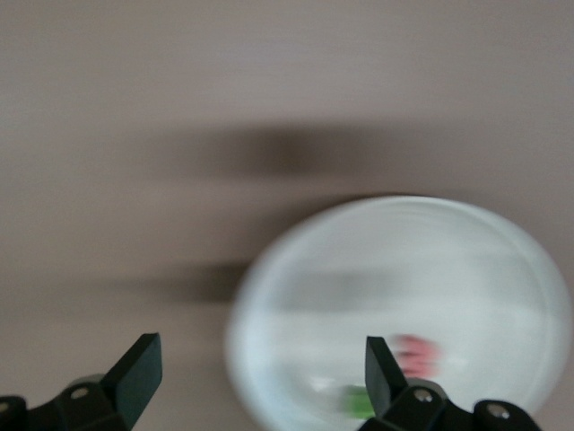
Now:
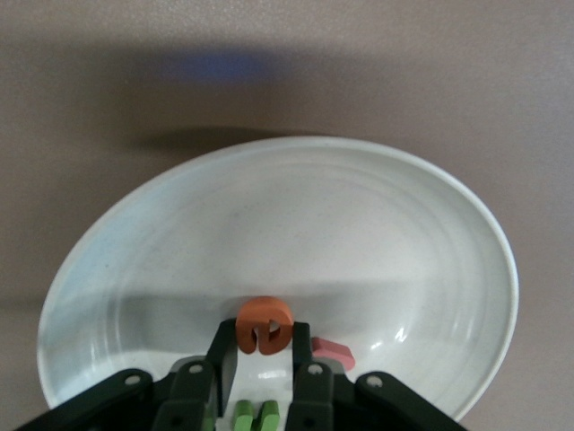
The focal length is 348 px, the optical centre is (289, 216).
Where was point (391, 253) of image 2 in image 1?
[448, 266]
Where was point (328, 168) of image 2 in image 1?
[394, 211]
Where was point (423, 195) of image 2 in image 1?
[463, 223]
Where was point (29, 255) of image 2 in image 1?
[216, 279]
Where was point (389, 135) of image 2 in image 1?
[434, 185]
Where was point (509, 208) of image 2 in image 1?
[540, 227]
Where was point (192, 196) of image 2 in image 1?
[311, 236]
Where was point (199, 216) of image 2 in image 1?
[315, 248]
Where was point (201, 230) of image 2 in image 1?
[316, 257]
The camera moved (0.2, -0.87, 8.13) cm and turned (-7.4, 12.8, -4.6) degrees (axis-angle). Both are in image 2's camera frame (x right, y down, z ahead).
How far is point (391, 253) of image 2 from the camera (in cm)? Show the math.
In image 1: (448, 266)
Lens distortion: small
Without the rotation = (448, 266) rotated by (7.4, -12.8, 4.6) degrees = (358, 227)
Parallax in x = 358 − 391 = -33 px
Pixels from centre = 358 − 289 = 69 px
Depth = (focal length × move right − pixels from centre × move ahead) / parallax = (348 × 0.2 − 69 × 8.13) / (-33) = (69.6 − 560.97) / (-33) = -491.37 / (-33) = 14.9 cm
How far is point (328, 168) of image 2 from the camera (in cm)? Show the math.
In image 1: (394, 211)
Lens distortion: small
Without the rotation = (394, 211) rotated by (7.4, -12.8, 4.6) degrees = (316, 172)
Parallax in x = 316 − 328 = -12 px
Pixels from centre = 316 − 289 = 27 px
Depth = (focal length × move right − pixels from centre × move ahead) / parallax = (348 × 0.2 − 27 × 8.13) / (-12) = (69.6 − 219.51) / (-12) = -149.91 / (-12) = 12.5 cm
